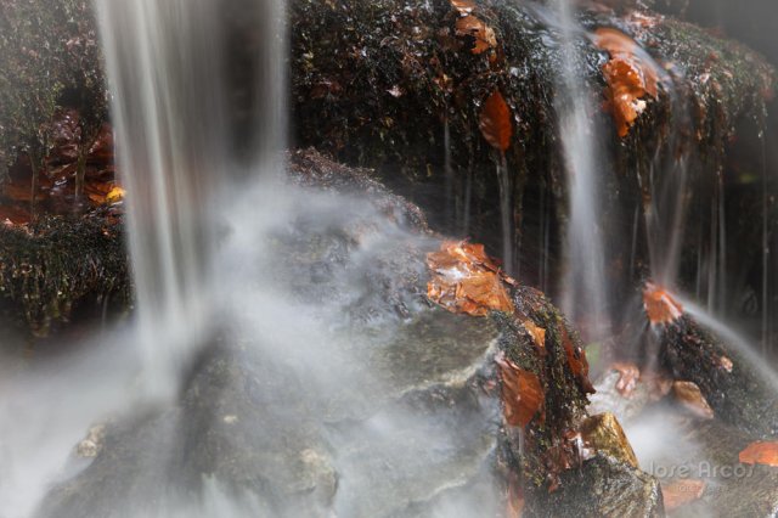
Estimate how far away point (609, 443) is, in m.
3.314
